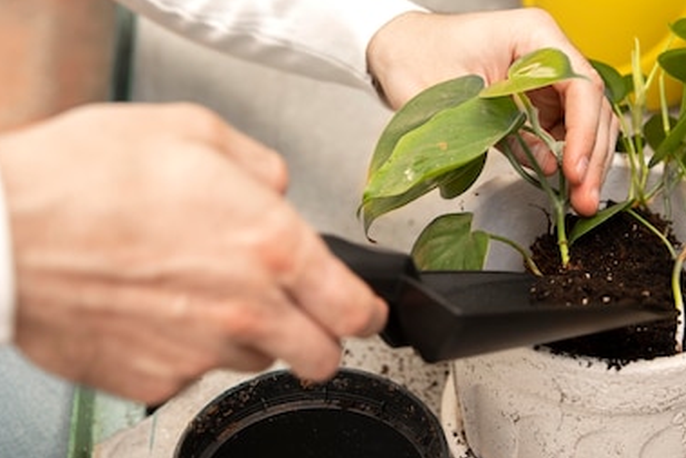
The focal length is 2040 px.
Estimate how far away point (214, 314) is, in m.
0.856
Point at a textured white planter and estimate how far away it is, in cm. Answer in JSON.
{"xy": [609, 408], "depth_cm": 100.9}
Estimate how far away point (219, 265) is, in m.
0.851
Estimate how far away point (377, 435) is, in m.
1.034
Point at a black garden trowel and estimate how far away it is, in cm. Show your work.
Pixel: (475, 308)
Endpoints: (330, 247), (674, 319)
Apparent span = √((674 - 330)² + (319 - 247)²) = 351 px
Physical span ≈ 16.0 cm
Depth = focal length × physical span / apparent span = 2040 × 16.0 / 351 = 93.0 cm
